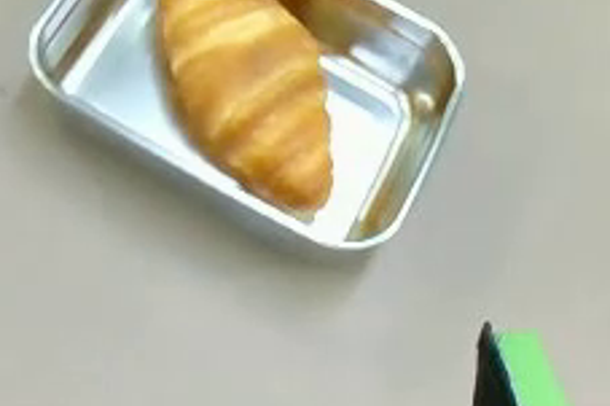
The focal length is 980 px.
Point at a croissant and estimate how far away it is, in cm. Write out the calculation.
Position in the image: (245, 71)
Edges: (174, 99), (318, 68)
Span in pixels = √((318 − 174)² + (99 − 68)²) = 147 px
Real span ≈ 7.0 cm
Depth = focal length × real span ÷ span in pixels = 980 × 7.0 ÷ 147 = 46.7 cm
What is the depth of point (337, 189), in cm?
47.5
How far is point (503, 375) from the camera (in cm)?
12.5
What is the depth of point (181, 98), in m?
0.461
